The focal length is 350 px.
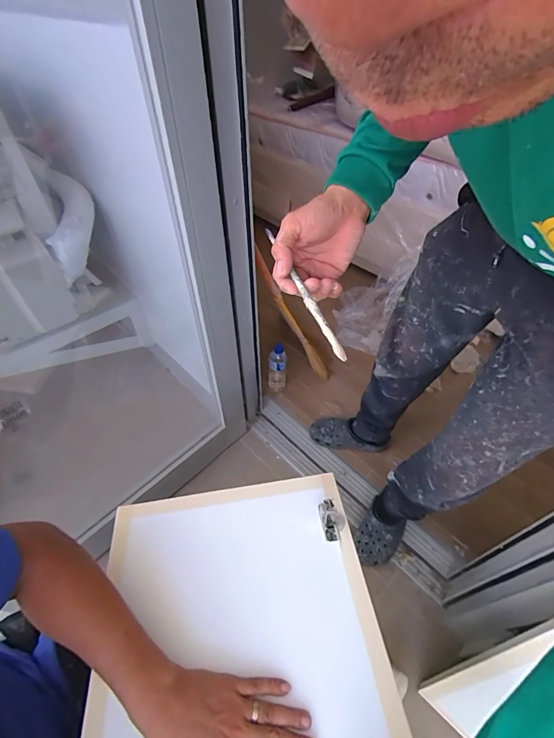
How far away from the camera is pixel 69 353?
108.1cm

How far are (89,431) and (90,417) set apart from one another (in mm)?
47

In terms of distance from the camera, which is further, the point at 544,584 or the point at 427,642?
the point at 427,642

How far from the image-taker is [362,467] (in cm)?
108.4

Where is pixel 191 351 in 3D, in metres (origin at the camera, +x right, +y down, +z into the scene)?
(-0.351, -0.073, 1.425)

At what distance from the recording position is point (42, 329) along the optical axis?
1008mm

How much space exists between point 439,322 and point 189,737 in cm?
69.6

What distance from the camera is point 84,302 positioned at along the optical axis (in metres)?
1.063

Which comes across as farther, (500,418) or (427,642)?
(427,642)

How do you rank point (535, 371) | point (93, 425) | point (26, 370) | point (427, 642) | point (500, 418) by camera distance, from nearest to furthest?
point (535, 371)
point (500, 418)
point (427, 642)
point (26, 370)
point (93, 425)

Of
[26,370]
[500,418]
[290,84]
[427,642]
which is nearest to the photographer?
[500,418]

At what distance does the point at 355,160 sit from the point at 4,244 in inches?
34.00

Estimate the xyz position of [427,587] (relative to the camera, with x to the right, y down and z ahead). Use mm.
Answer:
(388, 566, 899)

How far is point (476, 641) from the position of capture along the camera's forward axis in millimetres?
783

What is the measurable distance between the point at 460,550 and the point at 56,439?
1.215 m

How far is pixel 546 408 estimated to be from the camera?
468 mm

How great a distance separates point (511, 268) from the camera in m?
0.496

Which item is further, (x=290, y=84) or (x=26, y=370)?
(x=290, y=84)

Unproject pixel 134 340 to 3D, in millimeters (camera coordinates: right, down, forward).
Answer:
(-519, -104, 1267)

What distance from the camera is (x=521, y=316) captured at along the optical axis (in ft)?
1.610

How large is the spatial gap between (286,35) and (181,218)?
1.389m

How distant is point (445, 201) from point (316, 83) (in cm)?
116.3

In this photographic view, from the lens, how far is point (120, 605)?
17.11 inches
